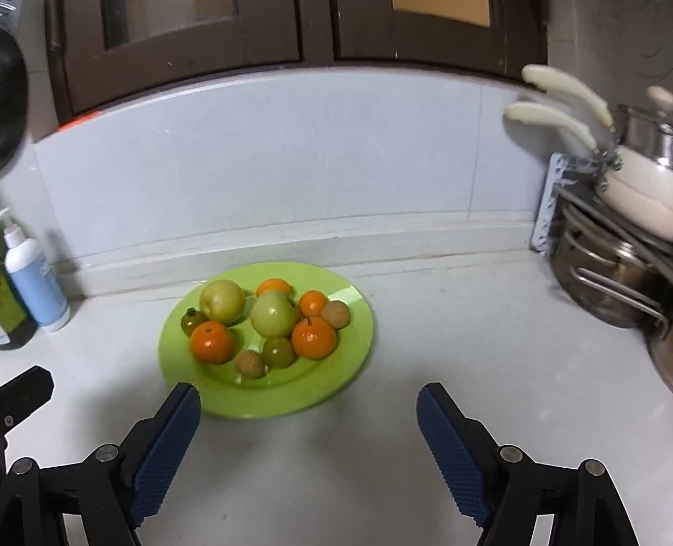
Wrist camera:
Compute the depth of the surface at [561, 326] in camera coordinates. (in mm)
336 millimeters
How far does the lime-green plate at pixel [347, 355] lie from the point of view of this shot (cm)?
29.3 centimeters
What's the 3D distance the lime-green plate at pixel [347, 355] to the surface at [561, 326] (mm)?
275 millimeters
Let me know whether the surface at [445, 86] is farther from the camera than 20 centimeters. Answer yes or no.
yes
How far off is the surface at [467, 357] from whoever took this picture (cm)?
30.7 centimeters
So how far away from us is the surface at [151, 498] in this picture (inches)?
2.4 inches
